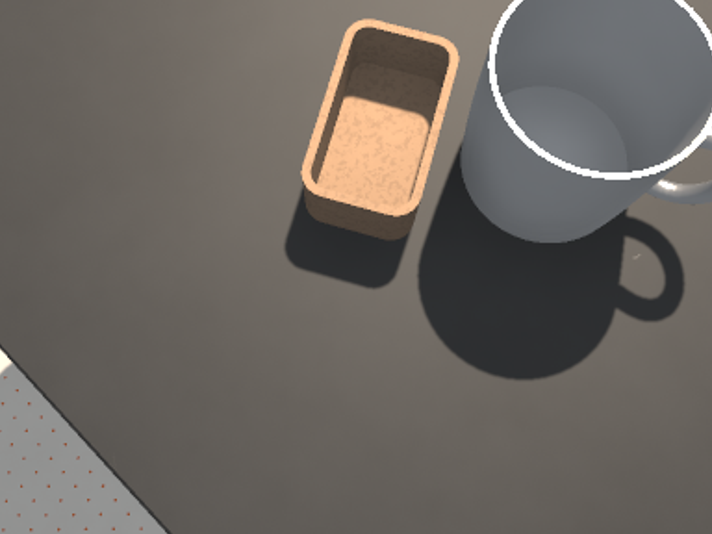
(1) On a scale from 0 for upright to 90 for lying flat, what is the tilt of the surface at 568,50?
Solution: 2°
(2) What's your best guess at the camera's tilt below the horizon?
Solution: 76°
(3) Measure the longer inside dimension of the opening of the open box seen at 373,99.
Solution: 0.090m
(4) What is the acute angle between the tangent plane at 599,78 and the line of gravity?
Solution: 3°
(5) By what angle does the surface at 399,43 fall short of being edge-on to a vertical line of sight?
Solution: 1°
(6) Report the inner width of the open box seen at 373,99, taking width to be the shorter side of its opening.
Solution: 0.051m
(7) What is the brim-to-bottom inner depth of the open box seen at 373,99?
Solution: 0.038m
